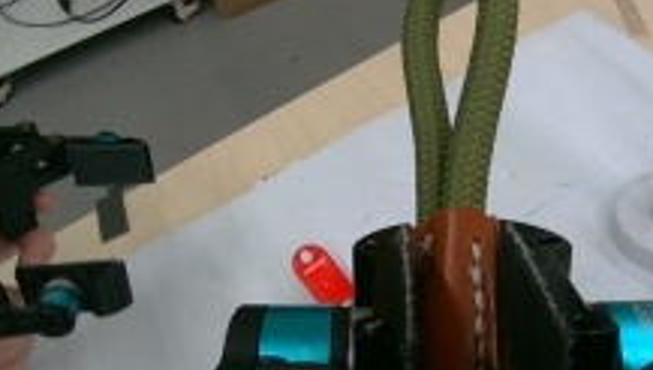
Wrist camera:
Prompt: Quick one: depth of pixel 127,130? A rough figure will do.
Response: It's 163 cm away.

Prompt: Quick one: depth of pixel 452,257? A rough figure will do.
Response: It's 10 cm away.

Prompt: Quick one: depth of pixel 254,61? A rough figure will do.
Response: It's 167 cm away.

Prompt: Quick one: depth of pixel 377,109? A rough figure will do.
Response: It's 50 cm away.

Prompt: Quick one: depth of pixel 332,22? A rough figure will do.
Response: It's 169 cm away.

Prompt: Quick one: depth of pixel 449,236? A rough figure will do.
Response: It's 10 cm away.

